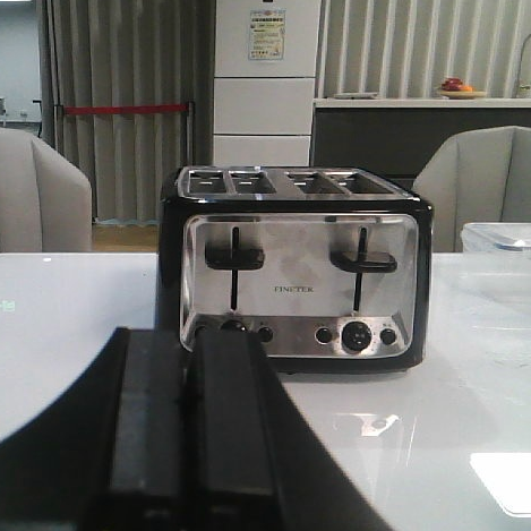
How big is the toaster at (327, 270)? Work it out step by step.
Real size ≈ 24.8 cm
Edge pixels: (159, 262), (428, 275)
Size in the image = √((428 - 159)² + (275 - 262)²) = 269 px
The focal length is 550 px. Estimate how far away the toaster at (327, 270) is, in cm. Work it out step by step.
Distance from the camera = focal length × real size / size in the image = 550 × 24.8 / 269 = 50.7 cm
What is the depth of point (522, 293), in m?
0.737
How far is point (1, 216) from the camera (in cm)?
159.1
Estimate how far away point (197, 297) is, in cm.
52.6
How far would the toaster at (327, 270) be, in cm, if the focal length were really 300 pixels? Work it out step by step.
Distance from the camera = focal length × real size / size in the image = 300 × 24.8 / 269 = 27.7 cm
